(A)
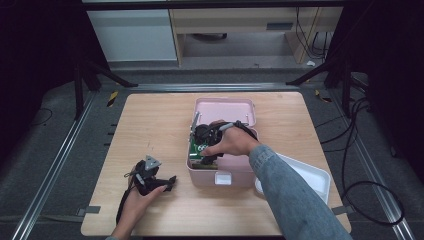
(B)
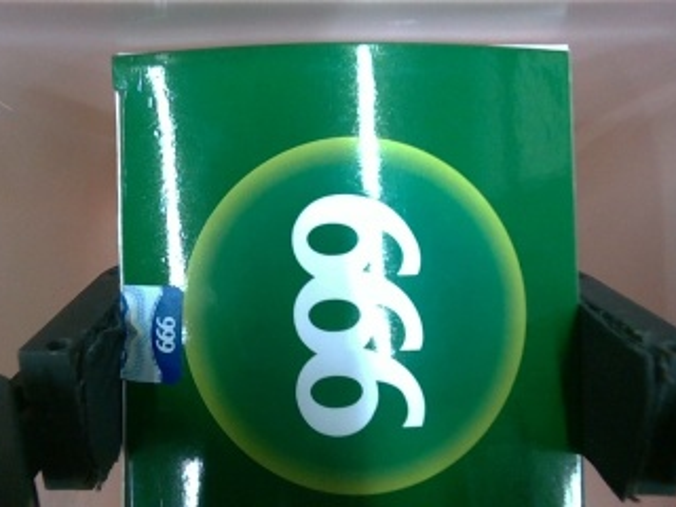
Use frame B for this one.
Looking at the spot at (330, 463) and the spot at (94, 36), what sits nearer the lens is the spot at (330, 463).
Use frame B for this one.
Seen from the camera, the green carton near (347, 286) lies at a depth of 77 millimetres.
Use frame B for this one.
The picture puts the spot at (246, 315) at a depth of 76 millimetres.
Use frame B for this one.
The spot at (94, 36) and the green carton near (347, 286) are 159 millimetres apart.
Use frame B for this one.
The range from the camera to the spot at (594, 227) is 209 millimetres.
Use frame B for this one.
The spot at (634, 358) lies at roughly 70 millimetres from the camera.
